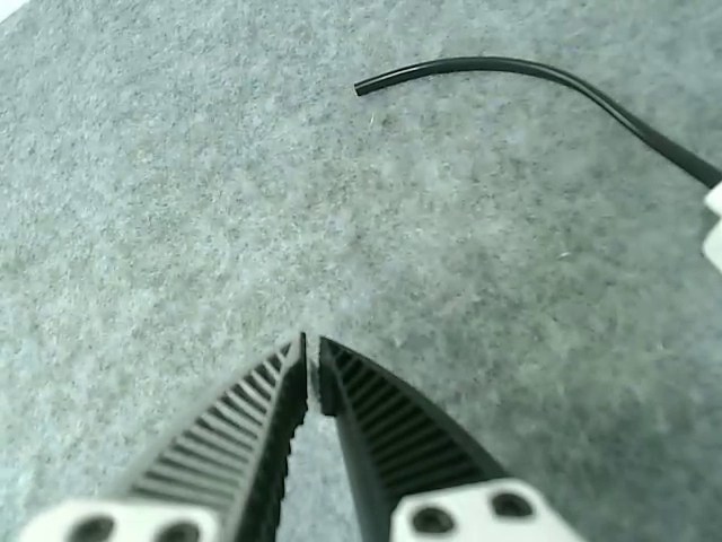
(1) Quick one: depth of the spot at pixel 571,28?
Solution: 15.6cm
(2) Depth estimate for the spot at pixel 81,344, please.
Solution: 19.1cm
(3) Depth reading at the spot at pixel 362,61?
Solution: 18.2cm
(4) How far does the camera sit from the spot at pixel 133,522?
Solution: 7.0cm
